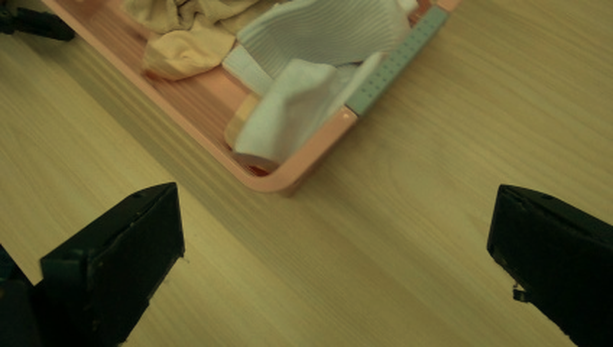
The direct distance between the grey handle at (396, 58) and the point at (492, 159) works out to 12 cm.
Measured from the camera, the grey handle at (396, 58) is 17 cm away.
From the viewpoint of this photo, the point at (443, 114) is 24 cm away.
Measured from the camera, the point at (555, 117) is 23 cm away.
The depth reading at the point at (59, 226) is 25 cm.
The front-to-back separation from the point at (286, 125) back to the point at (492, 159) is 3 cm.
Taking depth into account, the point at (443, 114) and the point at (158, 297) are 26 cm apart.
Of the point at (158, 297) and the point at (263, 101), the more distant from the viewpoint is the point at (158, 297).
